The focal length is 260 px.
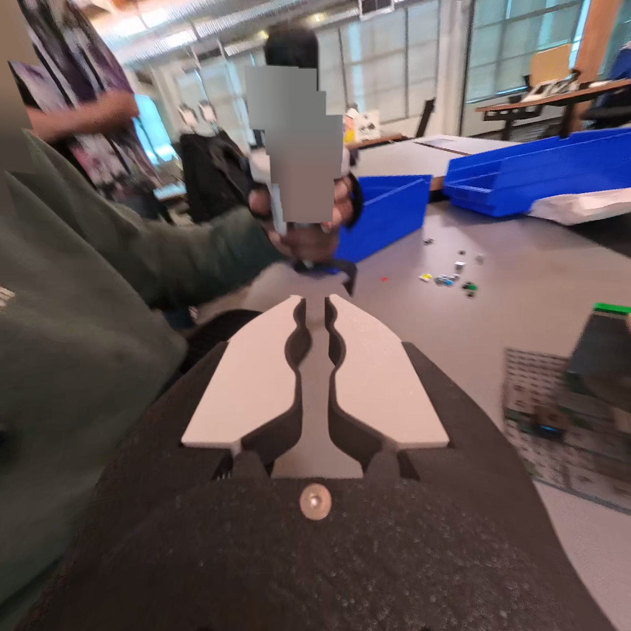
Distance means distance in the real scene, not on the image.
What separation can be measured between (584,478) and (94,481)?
1.011ft

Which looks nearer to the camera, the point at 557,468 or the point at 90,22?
the point at 557,468

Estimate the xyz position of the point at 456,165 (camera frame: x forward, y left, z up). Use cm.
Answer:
(64.0, -34.1, 36.3)

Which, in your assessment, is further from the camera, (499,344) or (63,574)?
(499,344)

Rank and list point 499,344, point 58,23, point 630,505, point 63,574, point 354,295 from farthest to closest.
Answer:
point 58,23
point 354,295
point 499,344
point 630,505
point 63,574

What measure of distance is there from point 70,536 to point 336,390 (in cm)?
19.3

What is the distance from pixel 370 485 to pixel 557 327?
335 mm

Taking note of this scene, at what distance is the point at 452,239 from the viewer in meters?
0.507

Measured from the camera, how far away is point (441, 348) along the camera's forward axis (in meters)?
0.287

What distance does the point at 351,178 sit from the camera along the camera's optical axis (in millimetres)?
241

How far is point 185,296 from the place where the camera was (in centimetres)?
38.9

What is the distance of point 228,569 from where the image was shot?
42 mm

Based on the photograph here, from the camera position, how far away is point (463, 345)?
0.285 metres

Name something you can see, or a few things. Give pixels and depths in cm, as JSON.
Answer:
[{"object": "instruction booklet", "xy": [553, 444], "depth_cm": 18.6}, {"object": "grey table", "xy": [444, 324], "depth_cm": 31.6}]

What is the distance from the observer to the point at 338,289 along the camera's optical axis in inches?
17.20

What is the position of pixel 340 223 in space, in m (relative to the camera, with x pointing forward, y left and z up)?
(0.228, -0.021, 0.080)

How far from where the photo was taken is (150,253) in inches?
13.68
